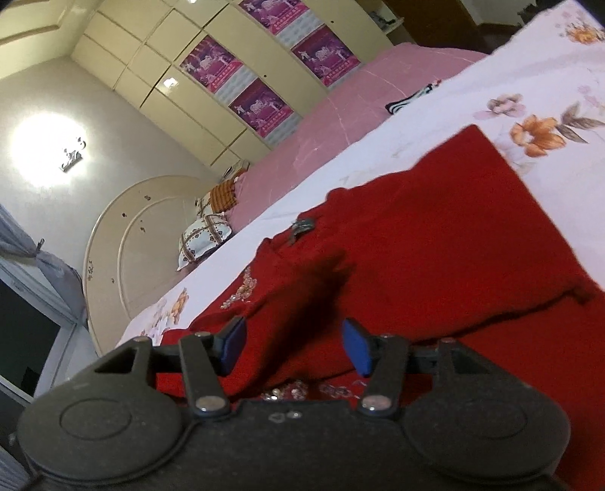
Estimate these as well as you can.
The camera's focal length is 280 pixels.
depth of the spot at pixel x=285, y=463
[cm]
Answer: Its depth is about 4.3 cm.
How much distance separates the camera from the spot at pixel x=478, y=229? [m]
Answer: 0.151 m or so.
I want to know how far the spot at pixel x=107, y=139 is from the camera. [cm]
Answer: About 171.2 cm from the camera.
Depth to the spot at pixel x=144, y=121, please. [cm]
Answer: It's roughly 214.3 cm from the lens.
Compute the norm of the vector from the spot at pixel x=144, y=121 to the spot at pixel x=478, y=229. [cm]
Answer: Around 283.1 cm.
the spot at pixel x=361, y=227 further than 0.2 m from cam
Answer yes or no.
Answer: yes
